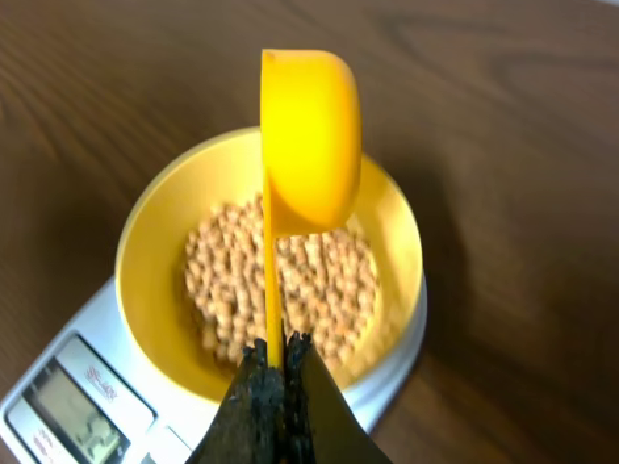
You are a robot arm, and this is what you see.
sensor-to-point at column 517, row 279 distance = 25 cm.
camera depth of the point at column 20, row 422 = 20 cm.
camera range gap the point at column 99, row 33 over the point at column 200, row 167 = 17 cm.
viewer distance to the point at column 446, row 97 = 31 cm.
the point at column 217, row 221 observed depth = 21 cm.
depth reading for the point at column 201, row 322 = 19 cm.
